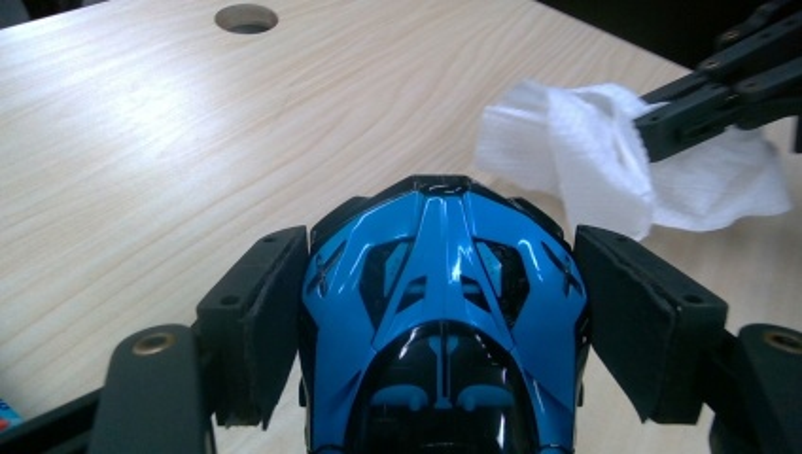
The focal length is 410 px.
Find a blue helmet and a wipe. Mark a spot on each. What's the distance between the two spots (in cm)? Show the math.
Blue helmet: at (443, 307), depth ≈ 7.5 cm
Wipe: at (560, 144), depth ≈ 18.4 cm
Gap across the image ≈ 8.3 cm
Depth gap = 18.4 - 7.5 = 10.9 cm
Total distance = √(gap across the image² + depth gap²) = √(8.3² + 10.9²) = 13.7 cm
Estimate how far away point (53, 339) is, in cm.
16.6
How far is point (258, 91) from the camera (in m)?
0.277
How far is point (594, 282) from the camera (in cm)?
8.4
